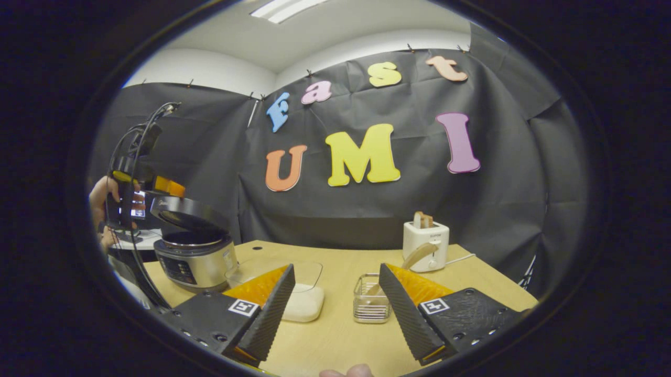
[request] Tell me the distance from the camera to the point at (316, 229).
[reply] I'd say 35.8 in.
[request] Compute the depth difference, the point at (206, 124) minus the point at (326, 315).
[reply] By about 23.2 in.
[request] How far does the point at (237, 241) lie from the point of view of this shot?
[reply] Somewhere near 46.6 in.
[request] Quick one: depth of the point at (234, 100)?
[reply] Roughly 41.0 in.
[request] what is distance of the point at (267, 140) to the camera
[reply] 44.9 in or so.
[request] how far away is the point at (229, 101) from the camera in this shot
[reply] Roughly 39.3 in from the viewpoint.
